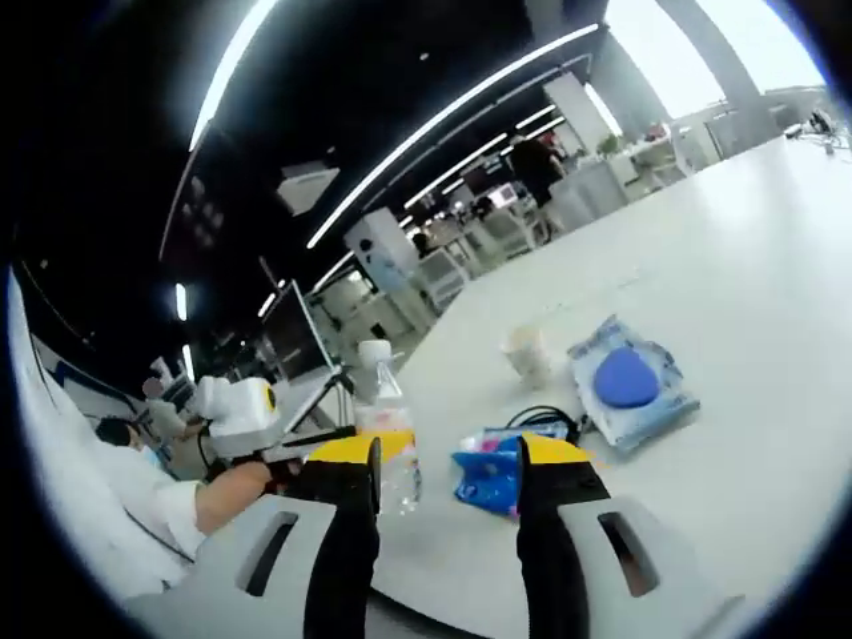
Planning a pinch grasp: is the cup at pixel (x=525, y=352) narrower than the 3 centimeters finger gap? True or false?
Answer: false
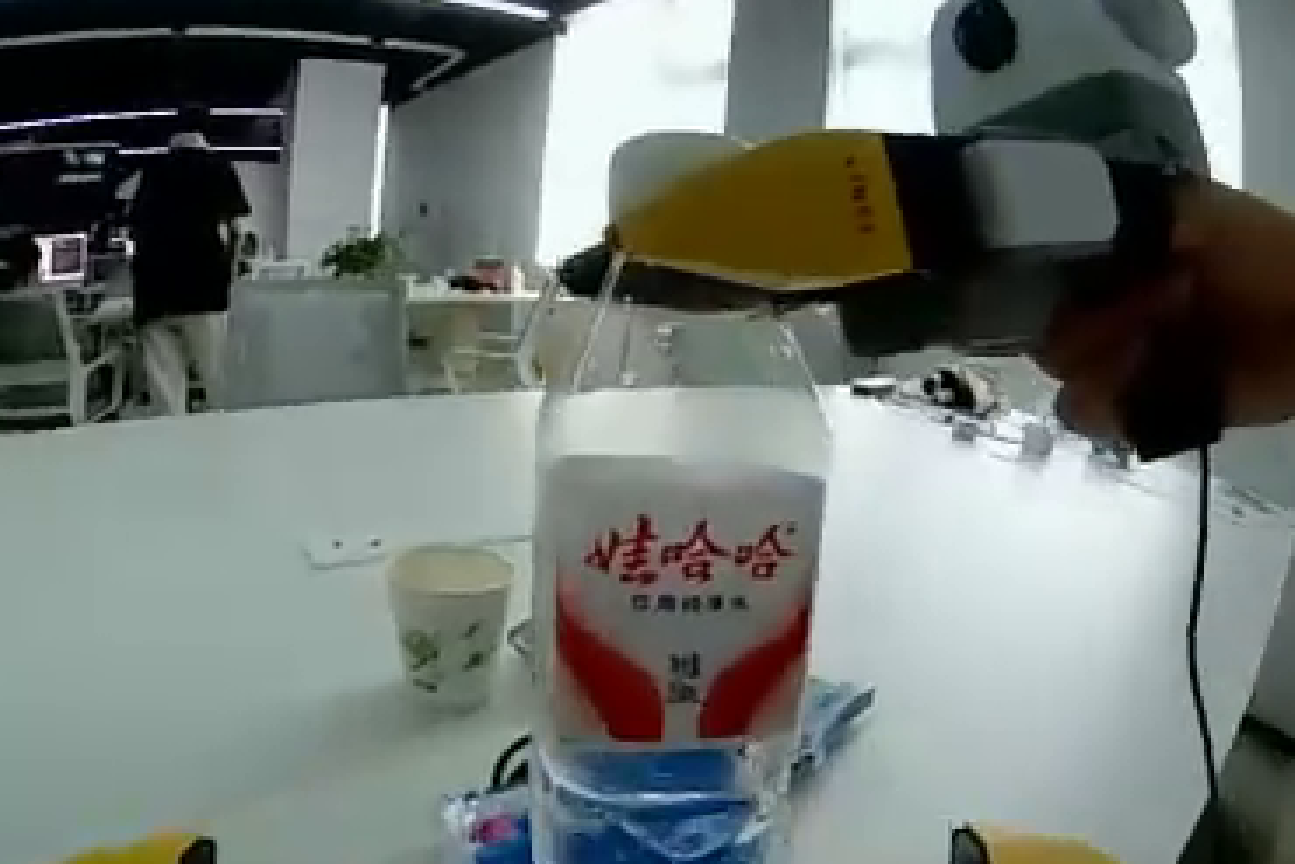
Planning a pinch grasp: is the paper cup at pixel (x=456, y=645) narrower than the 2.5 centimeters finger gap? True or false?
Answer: false
